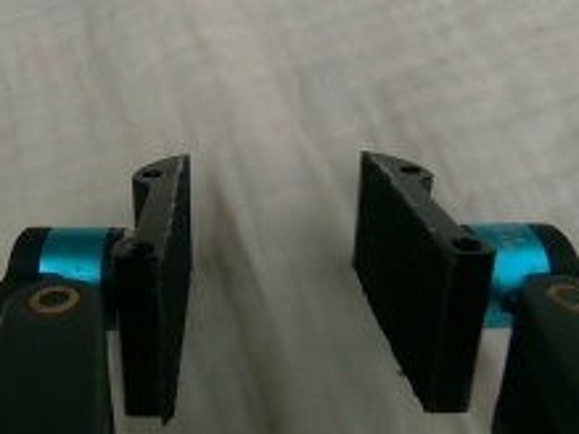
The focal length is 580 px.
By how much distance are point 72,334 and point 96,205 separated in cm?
5.9

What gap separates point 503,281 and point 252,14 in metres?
0.09

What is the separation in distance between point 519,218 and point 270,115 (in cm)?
5.2

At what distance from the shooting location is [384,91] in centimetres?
12.5

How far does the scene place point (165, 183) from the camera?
8.5 centimetres

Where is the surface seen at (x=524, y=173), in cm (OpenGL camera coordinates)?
(4.5, 0.9, -11.8)

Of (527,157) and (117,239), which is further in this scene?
(527,157)

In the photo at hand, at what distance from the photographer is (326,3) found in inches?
5.24

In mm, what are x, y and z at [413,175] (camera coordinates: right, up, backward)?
(18, 6, -86)

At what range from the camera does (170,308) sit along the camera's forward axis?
0.248 feet

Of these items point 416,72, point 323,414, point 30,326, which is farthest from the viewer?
point 416,72

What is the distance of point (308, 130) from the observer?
0.398 ft

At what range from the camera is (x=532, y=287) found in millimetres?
71

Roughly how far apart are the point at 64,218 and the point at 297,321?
51 millimetres

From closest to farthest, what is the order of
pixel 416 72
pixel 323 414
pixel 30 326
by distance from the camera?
pixel 30 326 → pixel 323 414 → pixel 416 72

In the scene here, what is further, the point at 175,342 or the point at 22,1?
the point at 22,1

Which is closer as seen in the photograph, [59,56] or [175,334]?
[175,334]

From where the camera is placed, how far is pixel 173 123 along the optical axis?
122mm

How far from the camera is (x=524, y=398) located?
0.07m

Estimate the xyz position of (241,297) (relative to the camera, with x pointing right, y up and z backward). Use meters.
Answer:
(-0.009, -0.015, -0.109)

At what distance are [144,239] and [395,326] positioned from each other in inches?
1.44

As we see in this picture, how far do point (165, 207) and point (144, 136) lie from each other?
46 millimetres

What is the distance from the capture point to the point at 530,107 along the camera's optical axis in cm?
12.4
